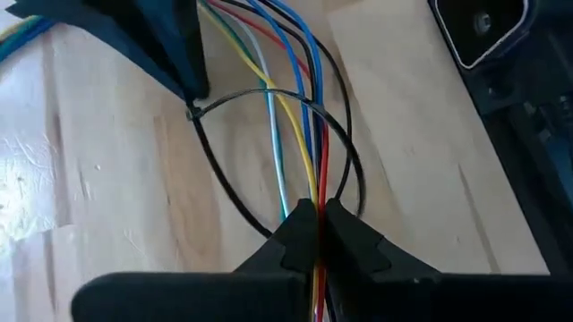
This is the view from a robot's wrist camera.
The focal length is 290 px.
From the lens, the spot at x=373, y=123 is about 0.149 m away.
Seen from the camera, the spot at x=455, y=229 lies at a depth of 0.135 m.
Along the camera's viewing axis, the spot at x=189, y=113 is 0.166 m out.
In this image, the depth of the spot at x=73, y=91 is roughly 0.185 m.
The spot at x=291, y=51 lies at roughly 0.158 m from the camera.
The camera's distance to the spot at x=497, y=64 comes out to 0.126 m.
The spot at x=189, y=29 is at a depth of 0.140 m.
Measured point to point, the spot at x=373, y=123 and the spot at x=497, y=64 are 0.058 m apart.
